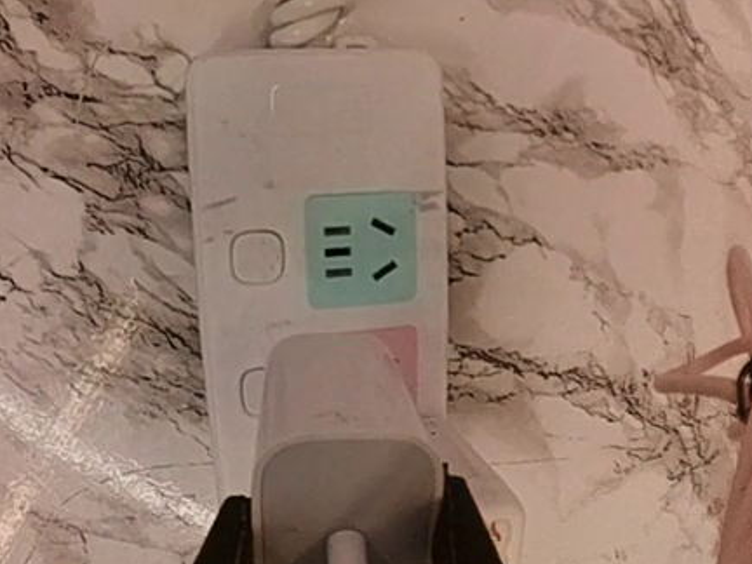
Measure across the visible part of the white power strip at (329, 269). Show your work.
True size ≈ 7.6 cm
Opposite edges: (199, 276), (446, 264)
Size in the image = √((446 - 199)² + (276 - 264)²) = 247 px
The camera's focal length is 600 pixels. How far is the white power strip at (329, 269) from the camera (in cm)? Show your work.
Distance from the camera = focal length · true size / size in the image = 600 · 7.6 / 247 = 18.5 cm
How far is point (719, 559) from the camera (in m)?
0.270
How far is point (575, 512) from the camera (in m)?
0.241
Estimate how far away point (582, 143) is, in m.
0.226
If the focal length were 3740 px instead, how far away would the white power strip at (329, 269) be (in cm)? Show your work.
Distance from the camera = focal length · true size / size in the image = 3740 · 7.6 / 247 = 115.1 cm
